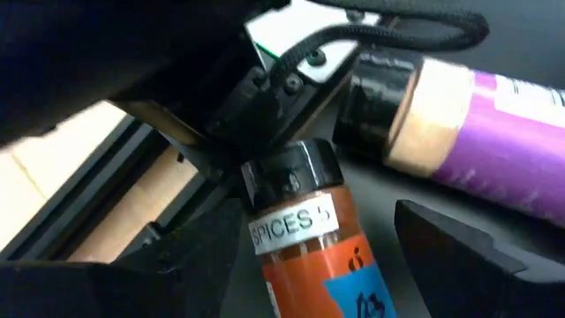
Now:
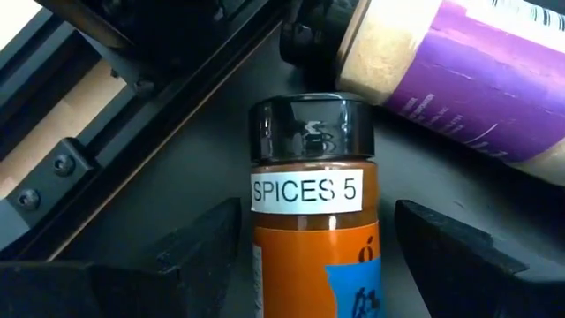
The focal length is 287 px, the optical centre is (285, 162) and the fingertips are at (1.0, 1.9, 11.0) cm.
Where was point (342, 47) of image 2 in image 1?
[389, 135]
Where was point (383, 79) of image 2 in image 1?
[429, 158]
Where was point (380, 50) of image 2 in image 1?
[423, 136]
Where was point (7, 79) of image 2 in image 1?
[98, 173]
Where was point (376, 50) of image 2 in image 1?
[420, 136]
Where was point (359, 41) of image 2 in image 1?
[405, 130]
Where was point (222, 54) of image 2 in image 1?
[277, 143]
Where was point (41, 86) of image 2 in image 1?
[123, 176]
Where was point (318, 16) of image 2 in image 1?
[367, 111]
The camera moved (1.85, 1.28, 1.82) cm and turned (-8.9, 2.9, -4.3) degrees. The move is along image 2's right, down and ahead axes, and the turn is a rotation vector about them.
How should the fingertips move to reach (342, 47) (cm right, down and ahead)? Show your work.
In image 1: (389, 135)
Lens distortion: small
Corrected for the turn = (389, 135) rotated by (8.9, -2.9, 4.3) degrees = (379, 97)
Parallax in y = 97 - 47 = 50 px
Pixels from centre = 97 - 162 = -65 px
Depth = (focal length * move down - pixels from centre * move ahead) / parallax = (287 * 1.28 - (-65) * 1.82) / 50 = (367.36 - (-118.3)) / 50 = 485.66 / 50 = 9.7 cm
Right of the camera = (x - centre x) * depth / focal length = (342 - 285) * 9.7 / 287 = 1.9 cm
Down from the camera = (y - centre y) * depth / focal length = (47 - 162) * 9.7 / 287 = -3.9 cm
Offset = (right, down, depth) - fingertips = (1.9, -3.9, 9.7) - (1.0, 1.9, 11.0) = (0.9, -5.8, -1.3) cm
Between the fingers? no
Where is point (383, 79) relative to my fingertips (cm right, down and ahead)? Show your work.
In image 1: (429, 158)
Lens distortion: small
Corrected for the turn = (429, 158) rotated by (8.9, -2.9, 4.3) degrees = (414, 124)
Parallax in y = 124 - 79 = 45 px
Pixels from centre = 124 - 162 = -38 px
Depth = (focal length * move down - pixels from centre * move ahead) / parallax = (287 * 1.28 - (-38) * 1.82) / 45 = (367.36 - (-69.16)) / 45 = 436.52 / 45 = 9.7 cm
Right of the camera = (x - centre x) * depth / focal length = (383 - 285) * 9.7 / 287 = 3.3 cm
Down from the camera = (y - centre y) * depth / focal length = (79 - 162) * 9.7 / 287 = -2.8 cm
Offset = (right, down, depth) - fingertips = (3.3, -2.8, 9.7) - (1.0, 1.9, 11.0) = (2.3, -4.7, -1.3) cm
Between the fingers? no
